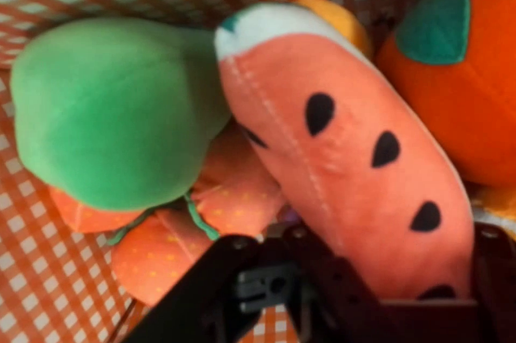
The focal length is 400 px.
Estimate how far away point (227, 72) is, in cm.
11.0
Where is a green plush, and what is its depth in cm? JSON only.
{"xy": [120, 112], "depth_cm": 10.3}
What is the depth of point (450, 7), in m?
0.111
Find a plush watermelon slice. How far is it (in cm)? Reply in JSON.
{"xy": [336, 144], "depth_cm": 10.5}
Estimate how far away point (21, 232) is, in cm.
15.9
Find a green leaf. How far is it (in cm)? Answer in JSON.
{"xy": [441, 28], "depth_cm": 11.1}
